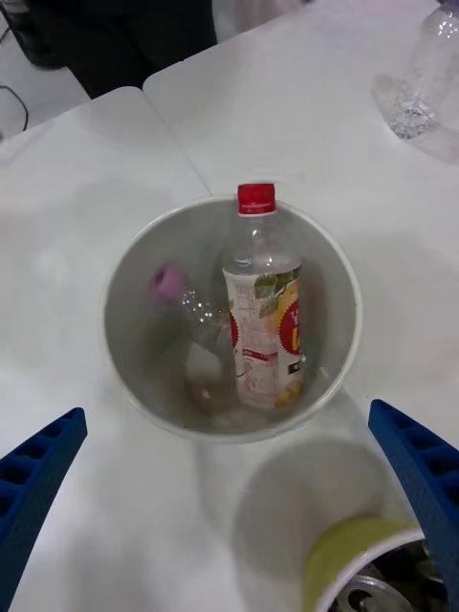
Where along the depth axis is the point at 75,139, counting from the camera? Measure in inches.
roughly 26.9 inches
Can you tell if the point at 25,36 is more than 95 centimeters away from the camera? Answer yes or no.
yes
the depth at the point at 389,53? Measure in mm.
roughly 707 millimeters
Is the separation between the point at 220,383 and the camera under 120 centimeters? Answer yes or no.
yes
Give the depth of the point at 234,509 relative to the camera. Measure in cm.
roughly 44.2 centimeters
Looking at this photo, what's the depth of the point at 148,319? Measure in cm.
roughly 37.3 centimeters
